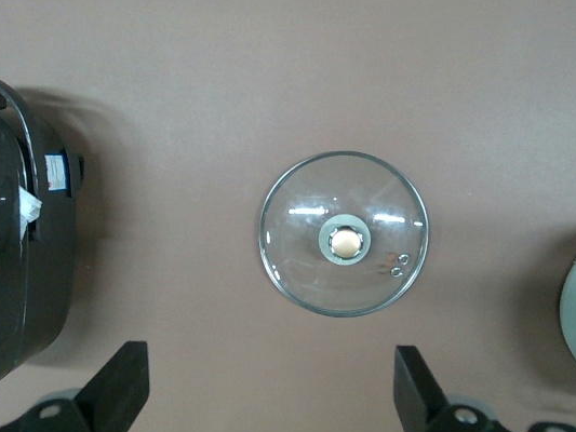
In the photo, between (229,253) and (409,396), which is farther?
(229,253)

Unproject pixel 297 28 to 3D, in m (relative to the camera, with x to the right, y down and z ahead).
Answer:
(0.014, -0.260, 0.574)

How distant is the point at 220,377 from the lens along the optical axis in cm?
64.3

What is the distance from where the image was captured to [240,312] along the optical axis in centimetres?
62.9

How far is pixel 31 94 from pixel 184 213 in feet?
0.918

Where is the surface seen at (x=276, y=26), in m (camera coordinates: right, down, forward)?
(-0.016, -0.263, 0.575)

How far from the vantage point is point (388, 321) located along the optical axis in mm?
615

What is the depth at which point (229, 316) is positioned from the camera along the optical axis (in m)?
0.630

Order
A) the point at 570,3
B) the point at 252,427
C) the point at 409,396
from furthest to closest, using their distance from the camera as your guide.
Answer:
the point at 252,427, the point at 570,3, the point at 409,396

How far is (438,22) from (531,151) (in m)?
0.221

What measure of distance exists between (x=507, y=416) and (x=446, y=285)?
223mm

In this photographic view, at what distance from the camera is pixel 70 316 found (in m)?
0.647

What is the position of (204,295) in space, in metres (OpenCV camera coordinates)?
(-0.124, 0.118, 0.629)

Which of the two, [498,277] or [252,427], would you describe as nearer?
[498,277]

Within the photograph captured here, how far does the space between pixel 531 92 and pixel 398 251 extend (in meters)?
0.285

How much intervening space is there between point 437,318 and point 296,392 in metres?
0.239

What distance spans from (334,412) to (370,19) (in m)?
0.574

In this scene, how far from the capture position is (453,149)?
0.578m

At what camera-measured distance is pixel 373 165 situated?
58.8 centimetres

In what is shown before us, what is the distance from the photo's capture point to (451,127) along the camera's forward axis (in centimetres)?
57.5

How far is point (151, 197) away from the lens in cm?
61.6

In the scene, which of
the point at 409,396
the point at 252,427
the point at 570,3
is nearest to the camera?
the point at 409,396

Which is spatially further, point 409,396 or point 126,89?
point 126,89
